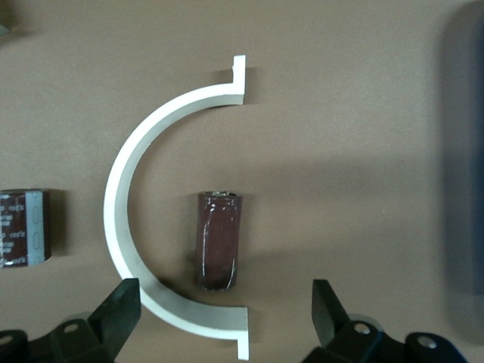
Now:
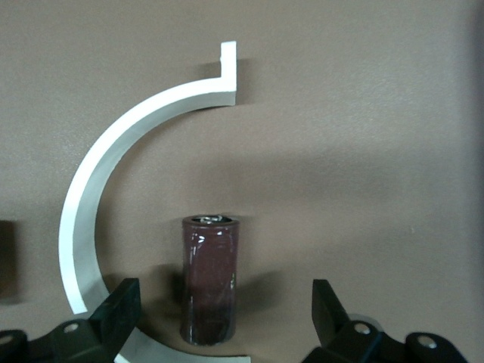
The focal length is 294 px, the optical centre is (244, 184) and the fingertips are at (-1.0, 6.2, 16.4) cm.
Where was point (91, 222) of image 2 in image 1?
[125, 194]
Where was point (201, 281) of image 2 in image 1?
[211, 239]
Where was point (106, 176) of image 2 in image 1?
[138, 157]
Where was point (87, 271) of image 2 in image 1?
[122, 230]
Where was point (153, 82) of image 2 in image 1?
[178, 84]
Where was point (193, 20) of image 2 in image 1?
[212, 34]
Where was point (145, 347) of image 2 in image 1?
[164, 292]
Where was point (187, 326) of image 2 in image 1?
[199, 275]
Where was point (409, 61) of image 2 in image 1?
[385, 73]
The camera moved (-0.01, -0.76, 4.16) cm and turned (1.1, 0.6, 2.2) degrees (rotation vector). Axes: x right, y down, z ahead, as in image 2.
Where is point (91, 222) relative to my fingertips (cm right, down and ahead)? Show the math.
In image 1: (125, 194)
Lens distortion: small
Without the rotation = (125, 194) rotated by (-1.1, -0.6, -2.2) degrees = (122, 204)
Shift in x = 122 - 91 = 31 px
Pixels from centre = 122 - 244 = -122 px
Depth = (focal length * move right - pixels from centre * move ahead) / shift = (294 * (-0.01) - (-122) * 4.16) / 31 = (-2.94 - (-507.52)) / 31 = 504.58 / 31 = 16.3 cm
Right of the camera = (x - centre x) * depth / focal length = (91 - 244) * 16.3 / 294 = -8.5 cm
Down from the camera = (y - centre y) * depth / focal length = (222 - 184) * 16.3 / 294 = 2.1 cm
From the fingertips = (right, down, depth) - fingertips = (-8.5, 2.1, 16.3) - (-1.0, 6.2, 16.4) = (-7.5, -4.1, -0.1) cm
Between the fingers? no
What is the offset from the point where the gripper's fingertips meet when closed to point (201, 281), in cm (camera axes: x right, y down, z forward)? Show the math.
In image 1: (211, 239)
Lens distortion: small
Without the rotation = (211, 239) rotated by (-1.1, -0.6, -2.2) degrees = (210, 246)
Shift in y = 246 - 281 = -35 px
Pixels from centre = 246 - 184 = 62 px
Depth = (focal length * move down - pixels from centre * move ahead) / shift = (294 * (-0.76) - 62 * 4.16) / (-35) = (-223.44 - 257.92) / (-35) = -481.36 / (-35) = 13.8 cm
Right of the camera = (x - centre x) * depth / focal length = (201 - 244) * 13.8 / 294 = -2.0 cm
Down from the camera = (y - centre y) * depth / focal length = (281 - 184) * 13.8 / 294 = 4.6 cm
From the fingertips = (right, down, depth) - fingertips = (-2.0, 4.6, 13.8) - (-1.0, 6.2, 16.4) = (-1.0, -1.6, -2.6) cm
Between the fingers? no
